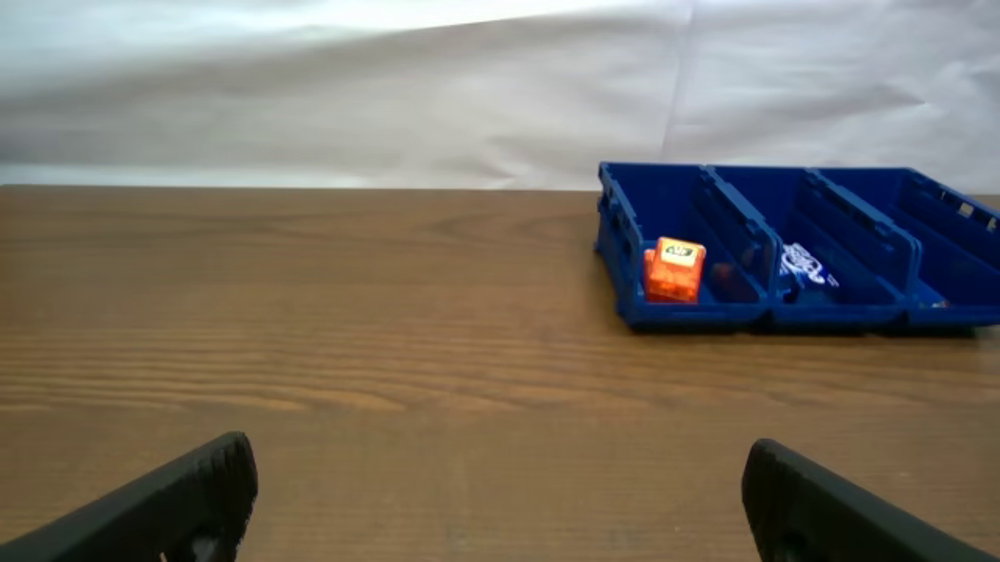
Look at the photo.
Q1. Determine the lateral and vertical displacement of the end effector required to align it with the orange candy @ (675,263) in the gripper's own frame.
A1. 125mm to the right, 86mm down

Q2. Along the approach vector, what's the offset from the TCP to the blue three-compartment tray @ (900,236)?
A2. 282mm

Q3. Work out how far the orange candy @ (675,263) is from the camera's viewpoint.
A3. 389mm

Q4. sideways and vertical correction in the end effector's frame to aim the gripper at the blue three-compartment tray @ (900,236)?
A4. 276mm to the right, 56mm down

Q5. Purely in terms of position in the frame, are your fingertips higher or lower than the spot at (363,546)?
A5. higher

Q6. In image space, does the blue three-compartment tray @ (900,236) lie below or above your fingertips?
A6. above

